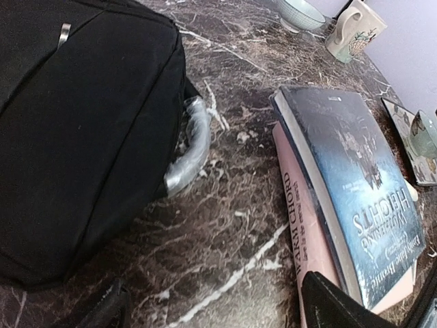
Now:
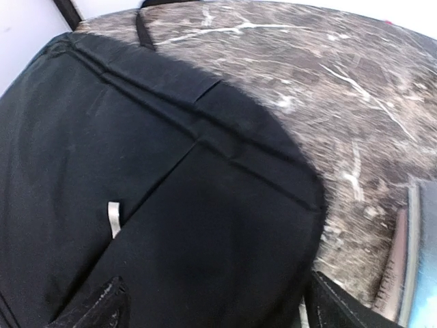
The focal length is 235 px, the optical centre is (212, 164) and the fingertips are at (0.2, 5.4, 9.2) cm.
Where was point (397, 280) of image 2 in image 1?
[300, 183]
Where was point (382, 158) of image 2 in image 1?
[236, 89]
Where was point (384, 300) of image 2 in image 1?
[297, 210]
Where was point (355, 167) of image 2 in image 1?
[212, 101]
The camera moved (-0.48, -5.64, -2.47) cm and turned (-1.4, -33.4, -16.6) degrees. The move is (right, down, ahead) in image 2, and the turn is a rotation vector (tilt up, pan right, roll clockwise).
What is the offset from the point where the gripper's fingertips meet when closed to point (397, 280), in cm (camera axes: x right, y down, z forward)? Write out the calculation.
Match in image 1: (300, 183)
Lens distortion: too large to triangulate
Depth by eye ≈ 15.1 cm
Right of the camera ≈ 17.2 cm
Down from the camera ≈ 10.7 cm
From the fingertips = (right, down, depth) - fingertips = (17.2, 10.7, 15.1) - (0.2, 5.4, 9.2) = (17.0, 5.3, 5.9) cm
Is that point where the fingertips would close? no
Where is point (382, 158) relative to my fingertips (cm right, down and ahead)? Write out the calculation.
Match in image 1: (236, 89)
Lens distortion: large, but it mostly cancels out here
Without the rotation = (236, 89) rotated by (1.4, 33.4, 16.6) degrees = (436, 95)
Parallax in y = 95 - 158 = -63 px
Pixels from centre = 95 - 164 = -69 px
Depth = (focal length * move down - pixels from centre * move ahead) / parallax = (235 * (-5.64) - (-69) * (-2.47)) / (-63) = (-1325.4 - 170.43) / (-63) = -1495.83 / (-63) = 23.7 cm
Right of the camera ≈ 21.0 cm
Down from the camera ≈ -0.8 cm
From the fingertips = (right, down, depth) - fingertips = (21.0, -0.8, 23.7) - (0.2, 5.4, 9.2) = (20.8, -6.2, 14.5) cm
Is that point where the fingertips would close? no
